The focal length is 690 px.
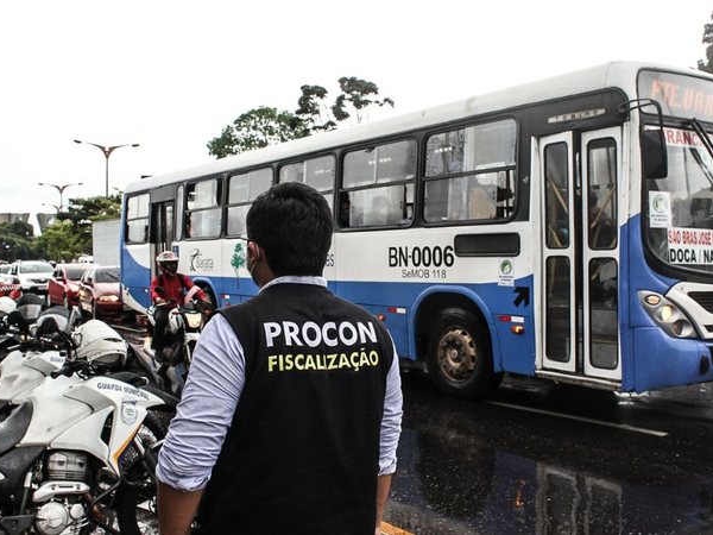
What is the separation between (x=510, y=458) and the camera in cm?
541

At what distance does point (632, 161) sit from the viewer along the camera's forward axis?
5881 millimetres

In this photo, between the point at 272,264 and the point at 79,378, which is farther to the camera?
the point at 79,378

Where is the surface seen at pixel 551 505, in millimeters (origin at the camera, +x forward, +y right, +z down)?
(4405, 1245, 1518)

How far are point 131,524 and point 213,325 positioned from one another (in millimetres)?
2465

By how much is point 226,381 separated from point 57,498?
2.25 m

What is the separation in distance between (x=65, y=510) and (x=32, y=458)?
0.30 metres

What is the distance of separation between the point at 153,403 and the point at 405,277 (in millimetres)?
4520

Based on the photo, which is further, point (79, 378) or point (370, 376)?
point (79, 378)

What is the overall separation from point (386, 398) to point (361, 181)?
6700 mm

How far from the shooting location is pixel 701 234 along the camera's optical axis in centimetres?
612

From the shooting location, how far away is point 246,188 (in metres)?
10.6

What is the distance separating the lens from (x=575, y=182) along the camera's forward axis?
6337mm

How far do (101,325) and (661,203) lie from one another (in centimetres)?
462

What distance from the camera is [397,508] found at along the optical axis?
14.5ft

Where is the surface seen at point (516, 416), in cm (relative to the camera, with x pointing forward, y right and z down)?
(671, 155, 145)

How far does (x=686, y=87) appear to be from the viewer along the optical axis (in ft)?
20.8

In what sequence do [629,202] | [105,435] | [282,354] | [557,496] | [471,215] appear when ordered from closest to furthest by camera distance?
1. [282,354]
2. [105,435]
3. [557,496]
4. [629,202]
5. [471,215]

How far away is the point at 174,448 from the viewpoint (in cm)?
161

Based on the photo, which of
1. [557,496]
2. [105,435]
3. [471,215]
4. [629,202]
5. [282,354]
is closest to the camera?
[282,354]

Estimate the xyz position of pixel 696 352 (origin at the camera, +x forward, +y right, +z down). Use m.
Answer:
(5.81, 2.85, 0.71)

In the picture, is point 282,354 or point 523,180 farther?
point 523,180

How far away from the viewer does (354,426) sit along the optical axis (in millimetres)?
1732
